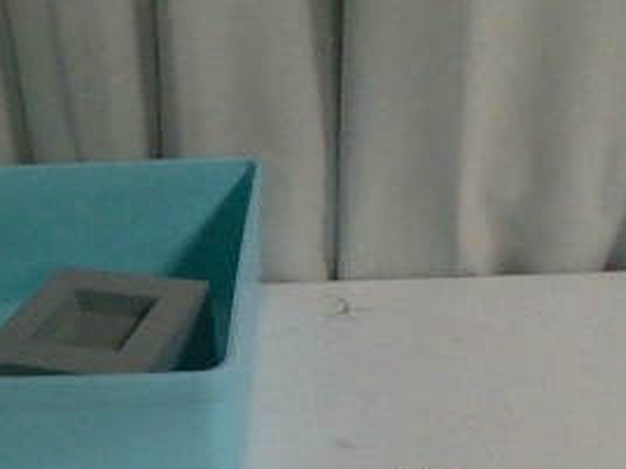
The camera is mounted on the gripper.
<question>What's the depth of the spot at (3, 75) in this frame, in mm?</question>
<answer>590</answer>
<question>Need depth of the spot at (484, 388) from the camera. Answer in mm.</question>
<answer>543</answer>
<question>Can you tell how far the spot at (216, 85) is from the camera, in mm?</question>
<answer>581</answer>
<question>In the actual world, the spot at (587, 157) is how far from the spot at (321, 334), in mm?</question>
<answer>212</answer>
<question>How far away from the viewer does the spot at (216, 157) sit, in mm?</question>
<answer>605</answer>
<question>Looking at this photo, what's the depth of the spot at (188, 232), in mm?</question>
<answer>611</answer>
